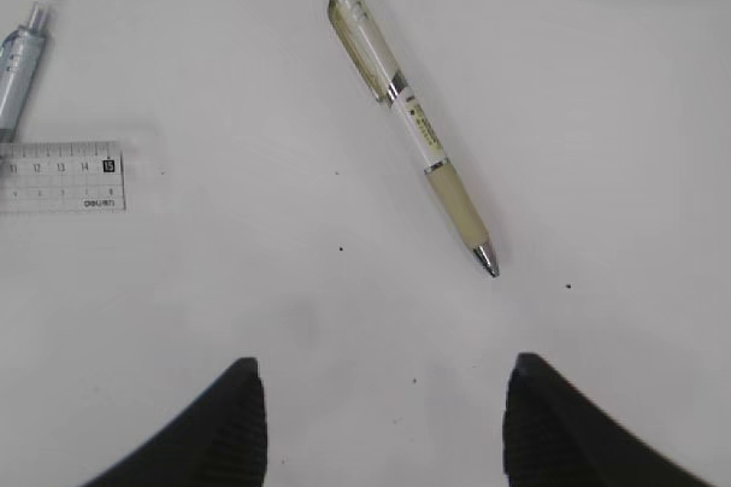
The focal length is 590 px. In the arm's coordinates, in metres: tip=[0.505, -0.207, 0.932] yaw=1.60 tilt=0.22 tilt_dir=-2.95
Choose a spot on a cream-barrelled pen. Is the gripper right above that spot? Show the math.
Cream-barrelled pen: at (352, 18)
Spot straight below the gripper: (388, 241)
Gap right in the picture ≈ -0.014 m
Gap up in the picture ≈ 0.091 m
Picture right, in the arm's axes = (cos(yaw), sin(yaw)) = (cos(1.60), sin(1.60)) = (-0.029, 1.000)
Picture up, in the arm's axes = (-sin(yaw), cos(yaw)) = (-1.000, -0.029)
Move = gap right × picture right + gap up × picture up = -0.014 × (-0.029, 1.000) + 0.091 × (-1.000, -0.029) = (-0.091, -0.017) m
Goal = tip + move = (0.505, -0.207) + (-0.091, -0.017) = (0.414, -0.224) m
Distance to move = √((-0.091)² + (-0.017)²) = 0.093 m
Lined up (within 0.02 m)? 0.093 ≥ 0.02, so no
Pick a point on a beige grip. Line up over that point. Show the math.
Beige grip: at (446, 181)
Spot straight below the gripper: (388, 241)
Gap right in the picture ≈ 0.024 m
Gap up in the picture ≈ 0.026 m
Picture right, in the arm's axes = (cos(yaw), sin(yaw)) = (cos(1.60), sin(1.60)) = (-0.029, 1.000)
Picture up, in the arm's axes = (-sin(yaw), cos(yaw)) = (-1.000, -0.029)
Move = gap right × picture right + gap up × picture up = 0.024 × (-0.029, 1.000) + 0.026 × (-1.000, -0.029) = (-0.027, 0.023) m
Goal = tip + move = (0.505, -0.207) + (-0.027, 0.023) = (0.478, -0.184) m
Distance to move = √((-0.027)² + 0.023²) = 0.035 m
Lined up to begin with (within 0.02 m)? 0.035 ≥ 0.02, so no
